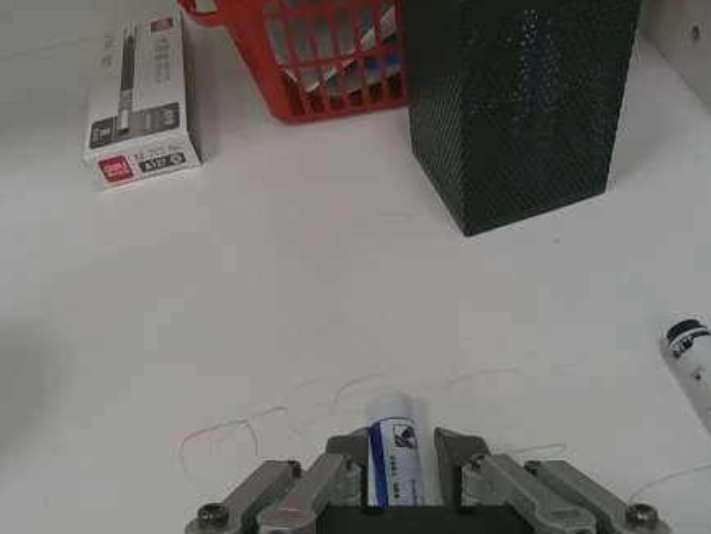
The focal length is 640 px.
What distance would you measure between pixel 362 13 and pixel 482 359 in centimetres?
17.8

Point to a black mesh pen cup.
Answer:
(528, 77)

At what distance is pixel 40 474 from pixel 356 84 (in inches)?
9.56

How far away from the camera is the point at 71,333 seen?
0.289m

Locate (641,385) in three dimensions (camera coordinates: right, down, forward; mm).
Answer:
(104, 43, 229)

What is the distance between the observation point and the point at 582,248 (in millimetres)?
278

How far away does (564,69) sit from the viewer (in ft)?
0.796

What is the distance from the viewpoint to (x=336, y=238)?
30.5 cm

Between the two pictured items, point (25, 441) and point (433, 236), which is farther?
point (433, 236)

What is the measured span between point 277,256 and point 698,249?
18.5cm

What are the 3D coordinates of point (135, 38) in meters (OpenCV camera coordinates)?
(-0.141, -0.146, 0.422)

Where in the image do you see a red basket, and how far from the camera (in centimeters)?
(285, 4), 30.5 centimeters

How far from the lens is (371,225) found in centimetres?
30.7

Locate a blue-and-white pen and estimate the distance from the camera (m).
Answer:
[395,464], 0.209 m

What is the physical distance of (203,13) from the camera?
0.308 metres

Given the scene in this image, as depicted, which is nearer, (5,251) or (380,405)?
(380,405)

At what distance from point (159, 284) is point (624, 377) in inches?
8.08

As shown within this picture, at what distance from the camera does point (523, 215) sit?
0.293 m

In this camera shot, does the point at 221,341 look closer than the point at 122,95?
Yes

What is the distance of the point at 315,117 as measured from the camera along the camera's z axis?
0.363m
